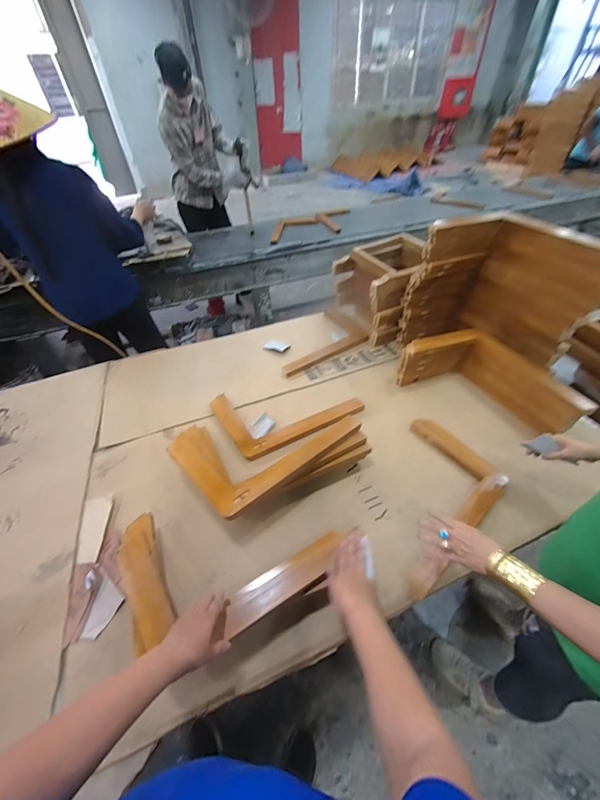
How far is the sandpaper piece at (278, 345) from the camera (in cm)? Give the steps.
Edge pixels: (265, 343), (289, 349)
True span ≈ 11.2 cm
Span in pixels = √((289 − 265)² + (349 − 343)²) = 25 px
Focal length ≈ 310 px
Depth = focal length × true span / span in pixels = 310 × 11.2 / 25 = 138.9 cm
